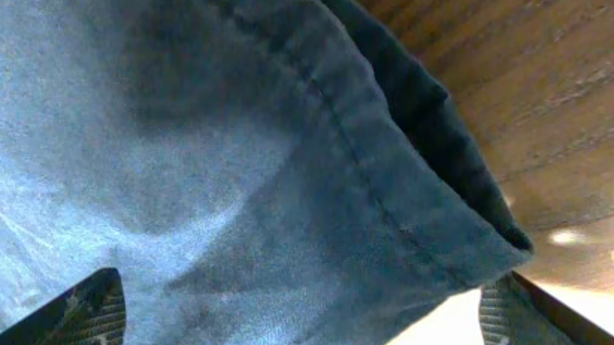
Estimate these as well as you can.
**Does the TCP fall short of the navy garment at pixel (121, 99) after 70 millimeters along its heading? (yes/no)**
no

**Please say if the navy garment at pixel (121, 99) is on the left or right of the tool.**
left

